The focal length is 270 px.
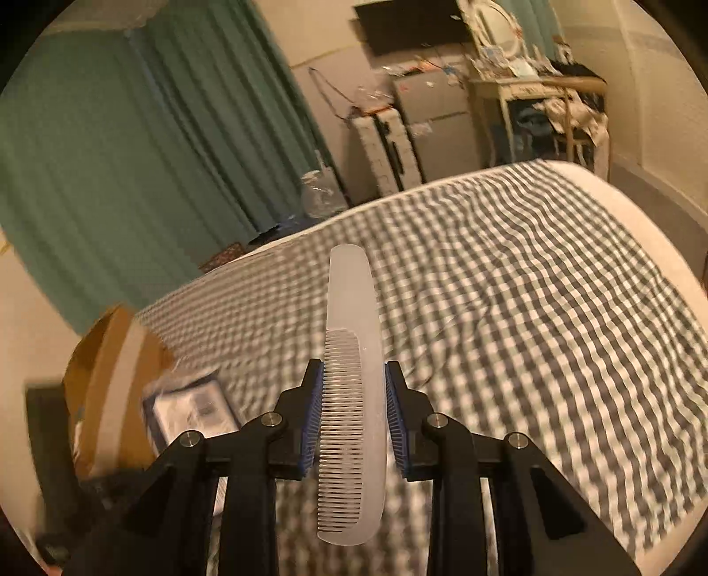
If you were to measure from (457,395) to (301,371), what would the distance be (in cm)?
16.9

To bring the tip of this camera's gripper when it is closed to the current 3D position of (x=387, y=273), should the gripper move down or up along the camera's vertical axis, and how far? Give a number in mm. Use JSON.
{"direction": "up", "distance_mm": 68}

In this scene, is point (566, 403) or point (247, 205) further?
point (247, 205)

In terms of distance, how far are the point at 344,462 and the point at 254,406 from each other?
0.222 metres

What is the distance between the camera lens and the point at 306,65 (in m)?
1.310

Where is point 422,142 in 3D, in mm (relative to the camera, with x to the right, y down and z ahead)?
(402, -904, 1380)

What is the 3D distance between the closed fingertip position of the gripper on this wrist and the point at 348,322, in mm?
26

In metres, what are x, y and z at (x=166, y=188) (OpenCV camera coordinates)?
(-1.172, -0.683, 1.314)

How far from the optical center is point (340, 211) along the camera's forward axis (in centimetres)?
154.9

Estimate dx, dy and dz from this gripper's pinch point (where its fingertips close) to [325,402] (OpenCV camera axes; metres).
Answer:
(-0.014, 0.010, -0.015)

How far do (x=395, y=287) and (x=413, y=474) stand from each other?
27.7cm

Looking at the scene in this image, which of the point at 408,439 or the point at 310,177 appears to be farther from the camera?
the point at 310,177

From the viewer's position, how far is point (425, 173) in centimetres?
151.6

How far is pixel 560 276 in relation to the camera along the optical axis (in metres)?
0.240

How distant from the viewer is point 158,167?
48.96 inches

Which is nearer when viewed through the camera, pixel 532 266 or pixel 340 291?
pixel 340 291

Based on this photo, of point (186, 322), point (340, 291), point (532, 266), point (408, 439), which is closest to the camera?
point (408, 439)

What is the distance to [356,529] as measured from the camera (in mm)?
79

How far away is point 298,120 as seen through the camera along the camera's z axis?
161.5cm

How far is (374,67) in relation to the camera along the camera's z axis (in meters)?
1.332

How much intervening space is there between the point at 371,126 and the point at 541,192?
49.94 inches

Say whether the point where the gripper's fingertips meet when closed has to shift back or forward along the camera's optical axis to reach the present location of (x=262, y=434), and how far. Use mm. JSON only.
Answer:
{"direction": "back", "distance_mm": 59}

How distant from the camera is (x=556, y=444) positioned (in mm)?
146

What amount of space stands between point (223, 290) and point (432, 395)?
414 millimetres

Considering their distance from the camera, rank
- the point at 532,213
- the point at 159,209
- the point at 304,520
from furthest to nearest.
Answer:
the point at 159,209
the point at 532,213
the point at 304,520

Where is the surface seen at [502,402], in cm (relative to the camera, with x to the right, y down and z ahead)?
(12.6, 8.8, 19.4)
